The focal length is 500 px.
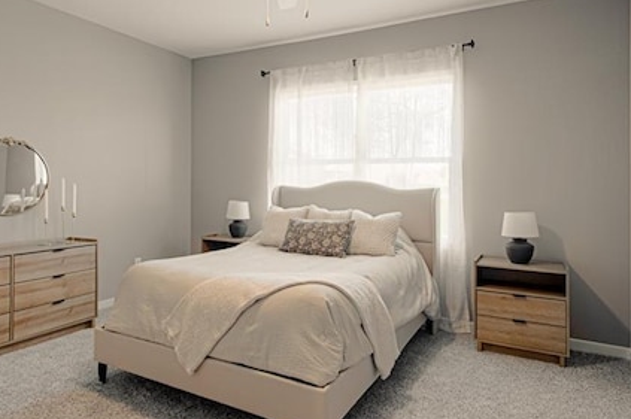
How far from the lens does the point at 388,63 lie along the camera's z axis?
178 inches

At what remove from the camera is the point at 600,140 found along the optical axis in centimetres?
375

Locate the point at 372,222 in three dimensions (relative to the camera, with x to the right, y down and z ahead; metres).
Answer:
(0.44, 0.10, 4.01)

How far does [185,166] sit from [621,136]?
4197mm

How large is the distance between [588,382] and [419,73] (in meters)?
2.65

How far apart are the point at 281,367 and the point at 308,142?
2.89 m

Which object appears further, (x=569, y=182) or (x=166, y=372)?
(x=569, y=182)

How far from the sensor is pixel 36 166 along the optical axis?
4076mm

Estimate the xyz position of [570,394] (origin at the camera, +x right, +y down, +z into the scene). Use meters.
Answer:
(1.50, 1.09, 3.09)

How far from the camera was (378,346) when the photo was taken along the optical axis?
9.09ft

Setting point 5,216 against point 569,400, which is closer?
point 569,400

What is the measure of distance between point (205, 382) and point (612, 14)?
147 inches

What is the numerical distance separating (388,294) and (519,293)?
105cm

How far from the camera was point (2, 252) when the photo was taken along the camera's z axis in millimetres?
3517

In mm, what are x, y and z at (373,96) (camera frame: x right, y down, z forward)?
(532, -1047, 4611)

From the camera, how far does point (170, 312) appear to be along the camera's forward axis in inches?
111

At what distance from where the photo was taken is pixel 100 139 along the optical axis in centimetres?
463

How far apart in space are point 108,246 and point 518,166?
147 inches

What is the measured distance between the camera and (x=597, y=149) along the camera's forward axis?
376cm

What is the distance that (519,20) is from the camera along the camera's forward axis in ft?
13.1
